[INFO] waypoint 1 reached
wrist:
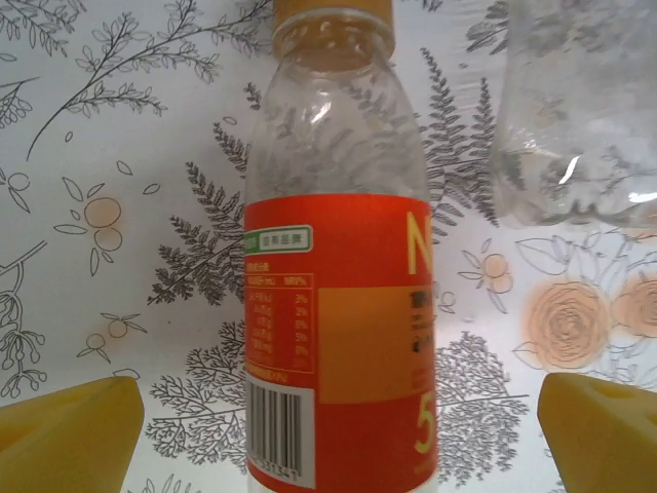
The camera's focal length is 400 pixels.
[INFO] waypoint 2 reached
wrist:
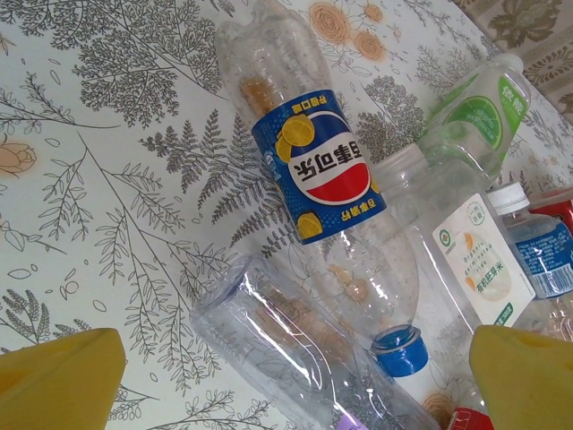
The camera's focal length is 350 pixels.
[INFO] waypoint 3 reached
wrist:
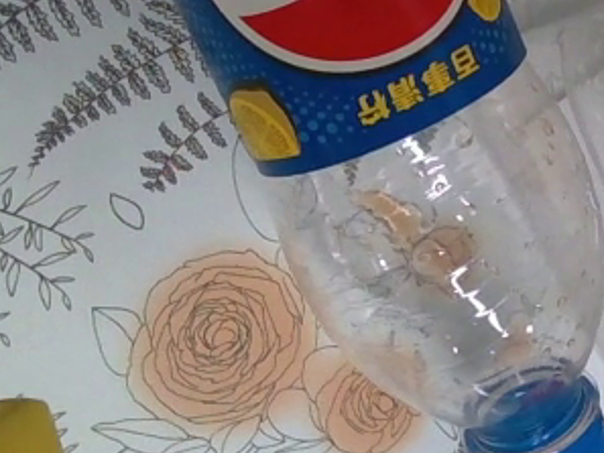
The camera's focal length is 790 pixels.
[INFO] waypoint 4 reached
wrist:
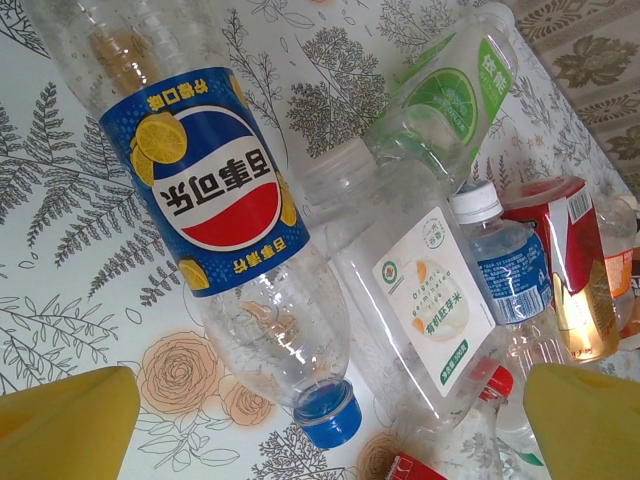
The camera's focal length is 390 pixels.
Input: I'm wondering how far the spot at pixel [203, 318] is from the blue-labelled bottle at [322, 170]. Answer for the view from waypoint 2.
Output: around 10.4 centimeters
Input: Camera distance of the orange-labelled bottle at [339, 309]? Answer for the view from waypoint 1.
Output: around 9.8 centimeters
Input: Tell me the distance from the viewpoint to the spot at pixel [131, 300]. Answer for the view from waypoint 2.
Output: around 18.8 centimeters
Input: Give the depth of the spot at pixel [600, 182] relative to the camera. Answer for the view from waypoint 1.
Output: around 17.3 centimeters
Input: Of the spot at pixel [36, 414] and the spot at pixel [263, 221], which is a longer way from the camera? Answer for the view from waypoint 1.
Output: the spot at pixel [263, 221]
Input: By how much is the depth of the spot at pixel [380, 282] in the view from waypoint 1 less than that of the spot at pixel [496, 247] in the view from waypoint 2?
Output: 14.3 centimeters
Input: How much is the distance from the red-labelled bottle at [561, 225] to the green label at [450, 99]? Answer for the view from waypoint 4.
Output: around 12.8 centimeters
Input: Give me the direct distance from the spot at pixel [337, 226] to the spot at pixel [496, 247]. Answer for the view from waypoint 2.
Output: around 13.2 centimeters
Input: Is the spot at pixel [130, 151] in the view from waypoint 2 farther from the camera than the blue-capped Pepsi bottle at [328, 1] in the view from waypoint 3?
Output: yes
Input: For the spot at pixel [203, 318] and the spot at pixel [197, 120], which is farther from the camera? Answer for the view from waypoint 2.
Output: the spot at pixel [197, 120]
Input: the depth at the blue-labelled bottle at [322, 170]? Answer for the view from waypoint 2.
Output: around 19.0 centimeters
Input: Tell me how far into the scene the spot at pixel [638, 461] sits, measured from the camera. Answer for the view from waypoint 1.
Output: around 6.5 centimeters
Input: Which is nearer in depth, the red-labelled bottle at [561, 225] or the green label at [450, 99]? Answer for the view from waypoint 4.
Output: the green label
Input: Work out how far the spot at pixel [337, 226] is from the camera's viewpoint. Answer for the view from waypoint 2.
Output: around 19.0 centimeters
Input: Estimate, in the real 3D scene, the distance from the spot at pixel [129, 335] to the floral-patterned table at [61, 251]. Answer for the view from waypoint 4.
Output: around 4.6 centimeters
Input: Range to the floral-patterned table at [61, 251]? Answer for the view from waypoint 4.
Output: around 16.3 centimeters
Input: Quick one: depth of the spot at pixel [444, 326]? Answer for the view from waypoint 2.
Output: around 27.8 centimeters
